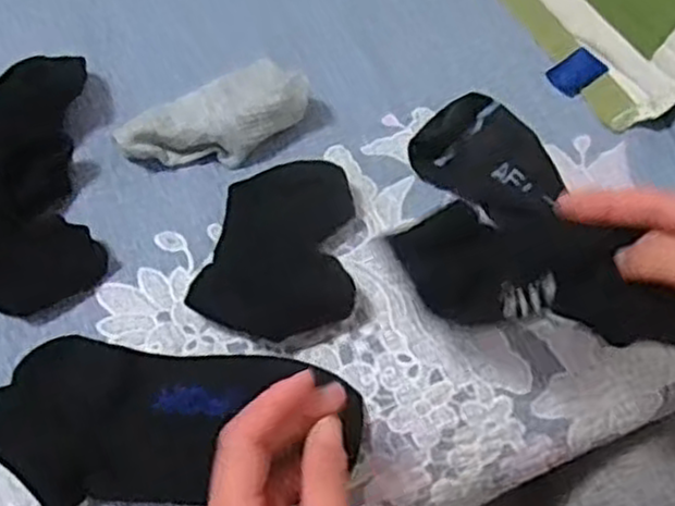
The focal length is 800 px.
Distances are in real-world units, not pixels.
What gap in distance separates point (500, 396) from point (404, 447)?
0.203ft

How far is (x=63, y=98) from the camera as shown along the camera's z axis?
1.740 feet

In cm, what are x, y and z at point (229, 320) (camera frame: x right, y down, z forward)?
(-6.0, 3.7, 44.1)

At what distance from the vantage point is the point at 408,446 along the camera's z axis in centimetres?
44.1

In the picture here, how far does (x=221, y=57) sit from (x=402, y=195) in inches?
6.67

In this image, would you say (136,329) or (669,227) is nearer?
(669,227)

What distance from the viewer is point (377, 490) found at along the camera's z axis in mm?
437

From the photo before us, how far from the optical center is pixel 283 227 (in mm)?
481

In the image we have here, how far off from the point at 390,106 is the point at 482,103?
0.206ft

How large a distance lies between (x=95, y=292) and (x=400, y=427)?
19.2cm

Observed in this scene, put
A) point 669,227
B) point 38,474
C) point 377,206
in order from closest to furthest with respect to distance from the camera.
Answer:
1. point 669,227
2. point 38,474
3. point 377,206

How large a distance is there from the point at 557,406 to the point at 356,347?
0.119 m

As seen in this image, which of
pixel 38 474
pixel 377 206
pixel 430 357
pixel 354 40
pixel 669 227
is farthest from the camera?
pixel 354 40

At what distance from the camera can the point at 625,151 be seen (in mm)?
525

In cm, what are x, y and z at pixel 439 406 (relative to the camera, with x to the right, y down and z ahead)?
(5.6, 8.5, 44.7)

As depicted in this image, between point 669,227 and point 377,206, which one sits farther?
point 377,206

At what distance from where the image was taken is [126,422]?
0.416 metres

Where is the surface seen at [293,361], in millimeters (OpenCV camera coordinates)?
(-25, 60, 444)

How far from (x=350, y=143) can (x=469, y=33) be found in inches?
5.27

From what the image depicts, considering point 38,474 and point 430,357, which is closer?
point 38,474

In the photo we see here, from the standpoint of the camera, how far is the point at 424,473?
1.456ft

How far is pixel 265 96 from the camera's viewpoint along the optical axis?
0.505 meters

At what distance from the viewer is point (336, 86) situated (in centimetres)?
55.7
